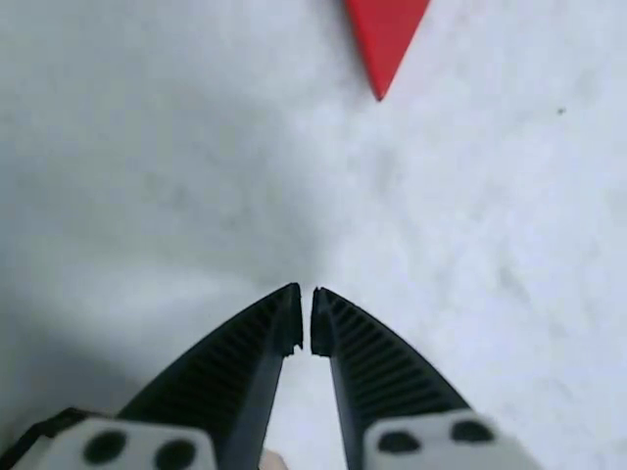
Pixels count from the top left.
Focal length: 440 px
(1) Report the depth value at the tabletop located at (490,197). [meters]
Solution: It's roughly 0.122 m from the lens.
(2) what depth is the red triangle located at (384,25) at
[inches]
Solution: Its depth is about 3.8 in.
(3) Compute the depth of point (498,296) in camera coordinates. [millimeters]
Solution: Close to 133 mm.
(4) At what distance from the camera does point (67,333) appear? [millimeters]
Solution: Looks like 130 mm.
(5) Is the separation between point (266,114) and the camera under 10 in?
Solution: Yes
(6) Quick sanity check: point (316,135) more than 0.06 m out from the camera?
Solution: Yes
